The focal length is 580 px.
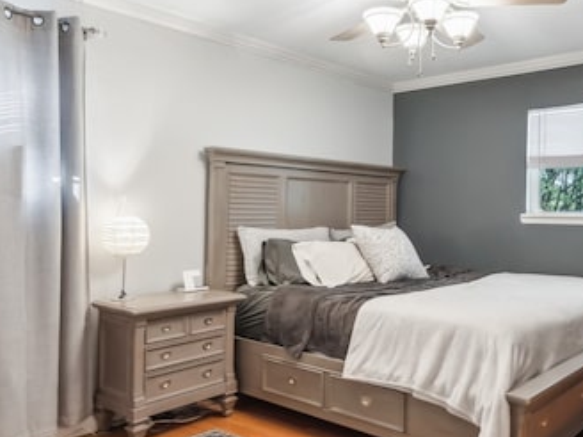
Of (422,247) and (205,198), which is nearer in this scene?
(205,198)

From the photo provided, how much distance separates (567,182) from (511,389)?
2431 mm

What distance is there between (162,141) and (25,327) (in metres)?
1.31

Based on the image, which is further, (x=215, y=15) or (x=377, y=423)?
(x=215, y=15)

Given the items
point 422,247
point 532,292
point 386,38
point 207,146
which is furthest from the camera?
point 422,247

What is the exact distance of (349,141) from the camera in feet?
16.1

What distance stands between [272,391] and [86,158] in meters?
1.68

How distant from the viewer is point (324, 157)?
4699 millimetres

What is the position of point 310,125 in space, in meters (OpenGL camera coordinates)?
(0.17, 0.75, -4.59)

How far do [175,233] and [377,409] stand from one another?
1.71 m

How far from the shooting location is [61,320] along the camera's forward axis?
127 inches

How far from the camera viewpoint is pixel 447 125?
486cm

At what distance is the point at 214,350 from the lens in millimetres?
3460

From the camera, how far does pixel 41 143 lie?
10.2ft

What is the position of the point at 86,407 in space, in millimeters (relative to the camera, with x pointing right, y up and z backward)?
(-1064, -1003, -3320)

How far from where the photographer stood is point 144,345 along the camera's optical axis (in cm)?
316

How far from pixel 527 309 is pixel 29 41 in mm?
2781

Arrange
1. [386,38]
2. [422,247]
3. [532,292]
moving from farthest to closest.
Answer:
[422,247], [532,292], [386,38]

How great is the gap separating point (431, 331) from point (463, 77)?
280 centimetres

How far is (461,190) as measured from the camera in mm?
4749

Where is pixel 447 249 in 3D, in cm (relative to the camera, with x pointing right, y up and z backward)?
(135, -27, -484)

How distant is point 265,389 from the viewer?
3.48 meters

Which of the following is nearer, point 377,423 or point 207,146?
point 377,423
